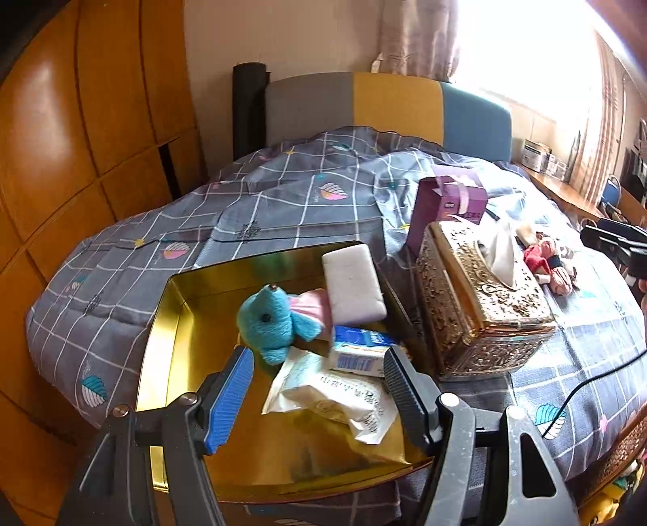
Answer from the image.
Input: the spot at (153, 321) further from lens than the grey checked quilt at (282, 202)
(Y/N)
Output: N.
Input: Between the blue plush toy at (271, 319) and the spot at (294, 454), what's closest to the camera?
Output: The spot at (294, 454).
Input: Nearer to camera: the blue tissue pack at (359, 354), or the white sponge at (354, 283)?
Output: The blue tissue pack.
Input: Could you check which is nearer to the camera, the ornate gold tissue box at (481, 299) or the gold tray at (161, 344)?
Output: The ornate gold tissue box.
